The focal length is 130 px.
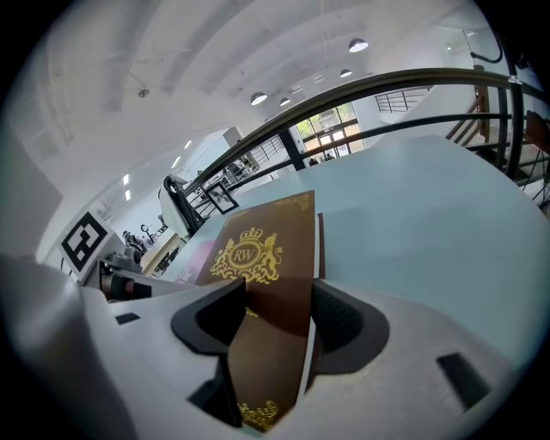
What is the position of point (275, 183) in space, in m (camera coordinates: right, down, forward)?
(-0.009, -0.154, 0.616)

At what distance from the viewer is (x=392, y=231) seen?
16.7 cm

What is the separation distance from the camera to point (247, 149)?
0.717 meters

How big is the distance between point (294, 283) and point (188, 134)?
4417mm

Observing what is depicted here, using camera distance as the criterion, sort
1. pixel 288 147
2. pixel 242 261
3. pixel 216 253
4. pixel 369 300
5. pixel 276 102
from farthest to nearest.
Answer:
pixel 276 102 > pixel 288 147 > pixel 216 253 > pixel 242 261 > pixel 369 300

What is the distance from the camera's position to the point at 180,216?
0.849 m

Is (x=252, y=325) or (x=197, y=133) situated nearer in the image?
(x=252, y=325)

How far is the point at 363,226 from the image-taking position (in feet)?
0.677

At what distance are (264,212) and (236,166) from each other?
17.050 feet

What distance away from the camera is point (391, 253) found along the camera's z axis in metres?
0.145

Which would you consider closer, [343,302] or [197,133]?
[343,302]

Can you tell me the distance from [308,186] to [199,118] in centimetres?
458.3

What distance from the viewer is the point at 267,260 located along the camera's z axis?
0.397 feet

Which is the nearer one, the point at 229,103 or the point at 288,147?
the point at 288,147

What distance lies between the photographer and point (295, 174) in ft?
1.911

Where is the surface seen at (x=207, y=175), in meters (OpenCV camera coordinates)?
(-0.565, -0.320, 0.950)

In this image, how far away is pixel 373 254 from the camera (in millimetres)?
160

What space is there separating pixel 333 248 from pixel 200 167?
6654 mm

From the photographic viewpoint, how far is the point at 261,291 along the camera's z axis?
0.107m

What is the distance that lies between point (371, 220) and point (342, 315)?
20.4 centimetres

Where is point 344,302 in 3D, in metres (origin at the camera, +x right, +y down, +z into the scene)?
(0.039, 0.051, 0.062)

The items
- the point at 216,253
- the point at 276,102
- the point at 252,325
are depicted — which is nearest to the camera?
the point at 252,325

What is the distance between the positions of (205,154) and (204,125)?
213.9cm
